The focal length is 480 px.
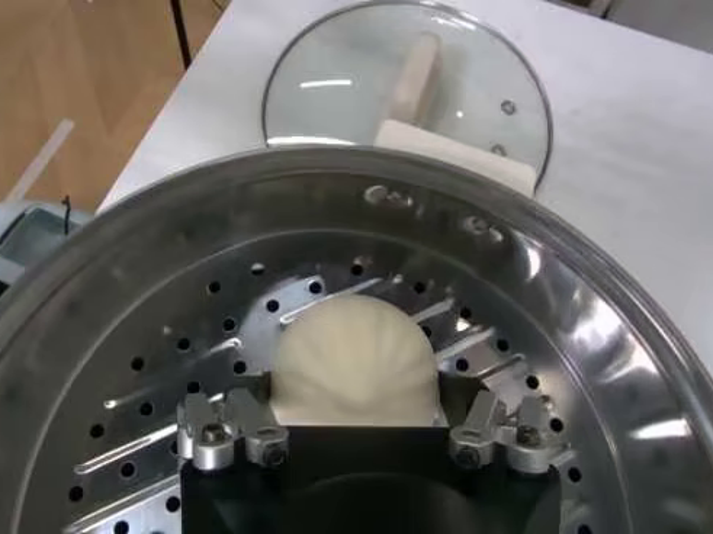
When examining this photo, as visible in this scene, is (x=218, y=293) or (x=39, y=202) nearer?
(x=218, y=293)

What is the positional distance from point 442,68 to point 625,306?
33.8 cm

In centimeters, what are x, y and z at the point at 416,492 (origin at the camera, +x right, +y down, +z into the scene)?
(1.6, 6.3, 13.4)

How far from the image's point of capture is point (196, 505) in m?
0.126

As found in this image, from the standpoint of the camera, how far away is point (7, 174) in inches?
48.29

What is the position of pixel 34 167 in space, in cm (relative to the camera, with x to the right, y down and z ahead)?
(-87.6, -27.0, 123.7)

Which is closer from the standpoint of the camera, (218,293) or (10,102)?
(218,293)

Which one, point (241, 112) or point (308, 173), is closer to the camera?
point (308, 173)

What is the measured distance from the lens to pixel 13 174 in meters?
1.228

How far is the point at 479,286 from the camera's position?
0.252 meters

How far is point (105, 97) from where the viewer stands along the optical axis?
4.347ft

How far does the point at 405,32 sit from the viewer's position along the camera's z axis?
0.509 m

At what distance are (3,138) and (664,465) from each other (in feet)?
5.243

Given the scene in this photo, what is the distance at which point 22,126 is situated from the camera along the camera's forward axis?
4.187ft

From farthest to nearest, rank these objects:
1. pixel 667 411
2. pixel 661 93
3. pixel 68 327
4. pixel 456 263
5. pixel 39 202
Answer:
1. pixel 39 202
2. pixel 661 93
3. pixel 456 263
4. pixel 68 327
5. pixel 667 411

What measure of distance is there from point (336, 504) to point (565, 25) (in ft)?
1.866

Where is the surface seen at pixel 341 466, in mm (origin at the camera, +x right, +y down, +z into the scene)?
(-5, 61, 146)

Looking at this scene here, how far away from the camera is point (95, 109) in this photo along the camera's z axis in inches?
51.56

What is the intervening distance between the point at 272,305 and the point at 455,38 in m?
0.396

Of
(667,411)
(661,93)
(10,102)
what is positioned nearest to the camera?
(667,411)

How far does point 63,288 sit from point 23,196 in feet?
4.229

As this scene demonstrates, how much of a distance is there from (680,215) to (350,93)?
334 mm

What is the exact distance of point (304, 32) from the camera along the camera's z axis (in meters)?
0.500
